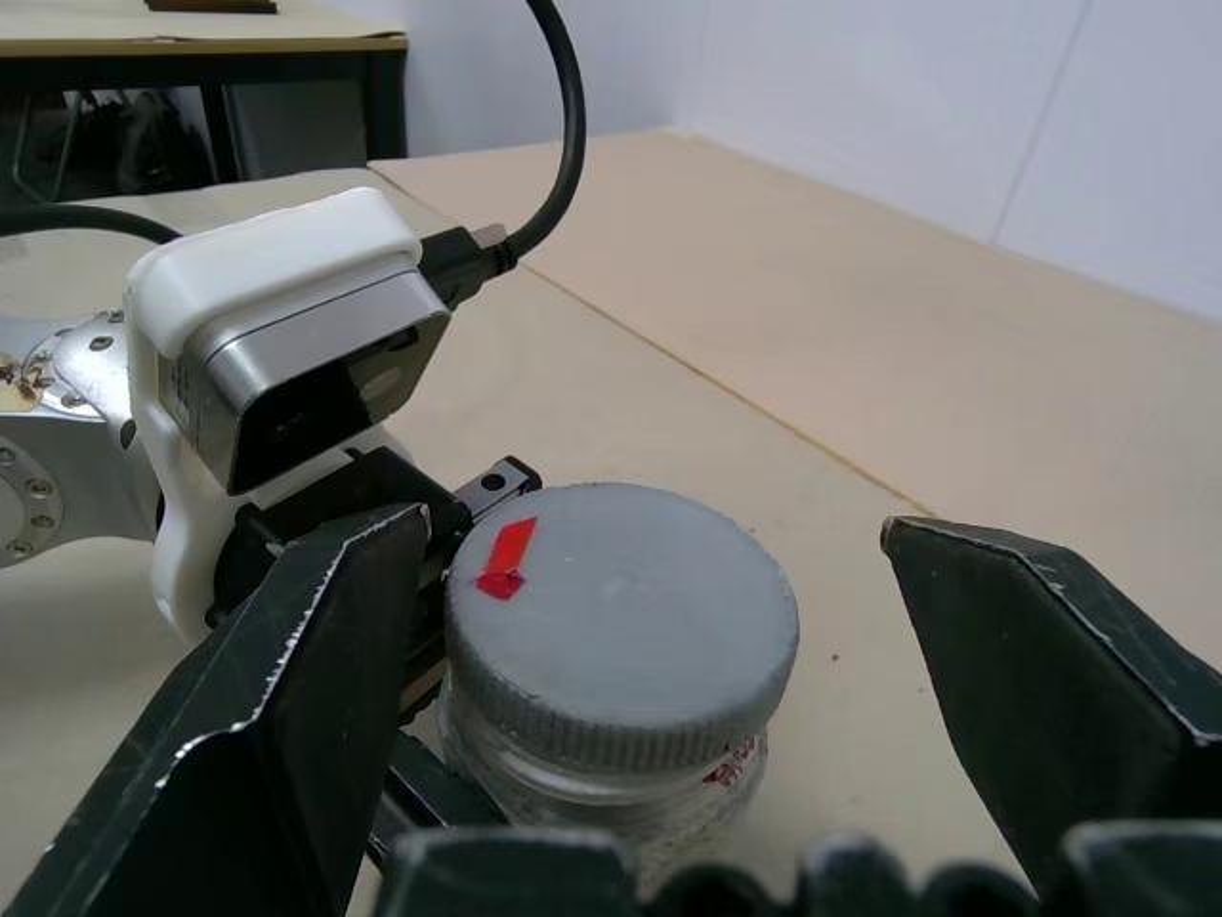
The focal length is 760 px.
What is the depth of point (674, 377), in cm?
41.4
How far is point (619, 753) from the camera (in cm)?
9.9
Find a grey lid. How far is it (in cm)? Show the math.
Position in the image: (638, 650)
Opposite edges: (447, 627), (797, 627)
Apparent size = 797 - 447 = 350 px
Actual size: about 5.1 cm
Distance from the camera = focal length * actual size / apparent size = 760 * 5.1 / 350 = 11.1 cm
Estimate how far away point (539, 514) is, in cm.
12.5
